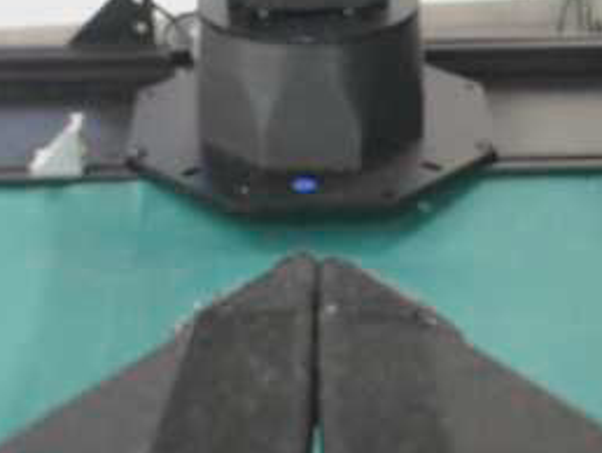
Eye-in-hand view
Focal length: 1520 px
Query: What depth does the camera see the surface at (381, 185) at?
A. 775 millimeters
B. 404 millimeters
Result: A
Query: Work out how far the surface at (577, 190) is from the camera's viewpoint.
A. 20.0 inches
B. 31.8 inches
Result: B
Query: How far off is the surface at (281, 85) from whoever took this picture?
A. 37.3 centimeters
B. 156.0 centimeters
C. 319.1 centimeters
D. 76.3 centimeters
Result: D
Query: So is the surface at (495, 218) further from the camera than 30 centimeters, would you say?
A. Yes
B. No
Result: A
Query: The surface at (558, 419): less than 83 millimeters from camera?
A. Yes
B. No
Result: B
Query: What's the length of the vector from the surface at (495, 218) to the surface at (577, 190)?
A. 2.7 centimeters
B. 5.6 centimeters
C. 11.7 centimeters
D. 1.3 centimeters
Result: B
